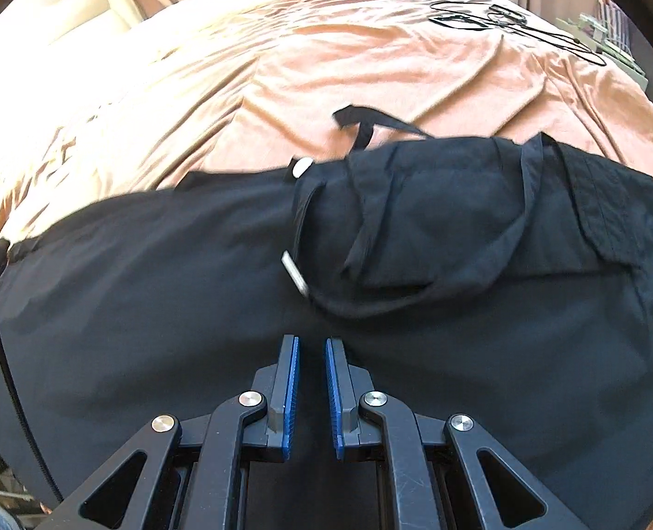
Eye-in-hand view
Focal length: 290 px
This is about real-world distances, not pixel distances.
The point at [317, 76] lies at a distance from the point at [403, 116] of about 11cm.
The vector from the point at [225, 379] to the point at [537, 407] has a length of 14cm.
Between the point at [403, 116] and the point at [408, 324], the lens is nearest to the point at [408, 324].
Between the point at [537, 407] and the point at [417, 157], the lens is nearest to the point at [537, 407].
The point at [225, 379] is at a depth of 12cm.
In this photo, of the point at [317, 76] and the point at [347, 24], the more distant one is the point at [347, 24].
